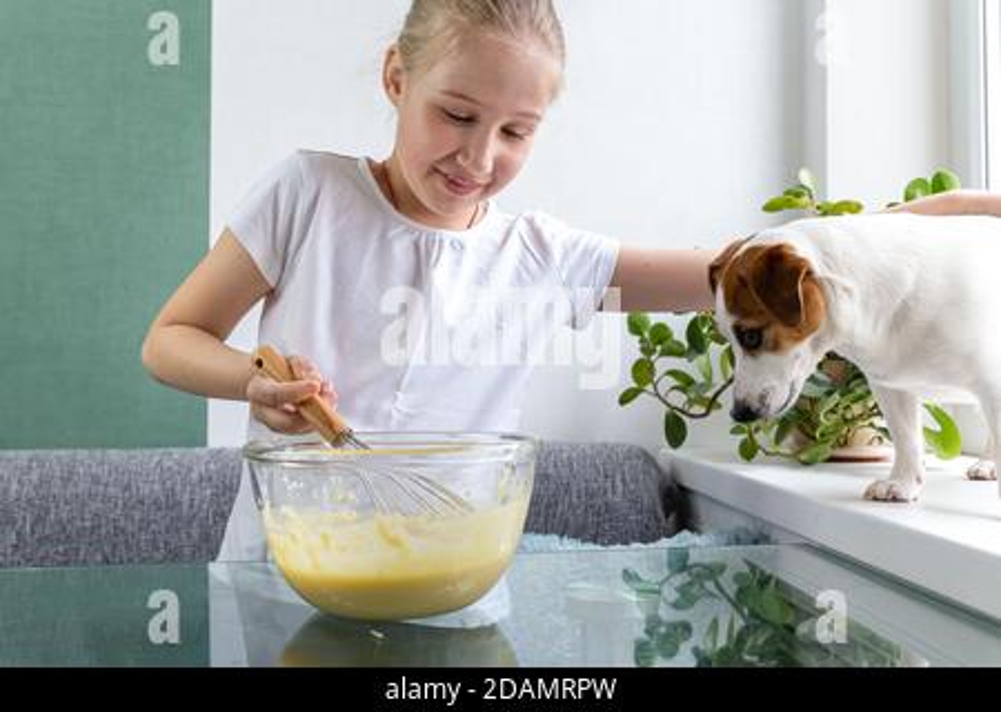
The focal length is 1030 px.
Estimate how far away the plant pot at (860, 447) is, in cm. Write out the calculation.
Endpoints: (829, 454), (892, 454)
Real size ≈ 7.9 cm
Apparent size = 892 − 829 = 63 px
Distance from the camera = focal length × real size / apparent size = 1030 × 7.9 / 63 = 129.2 cm
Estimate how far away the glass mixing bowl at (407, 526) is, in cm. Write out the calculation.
Endpoints: (253, 493), (532, 493)
Real size ≈ 14.4 cm
Apparent size = 532 − 253 = 279 px
Distance from the camera = focal length × real size / apparent size = 1030 × 14.4 / 279 = 53.2 cm
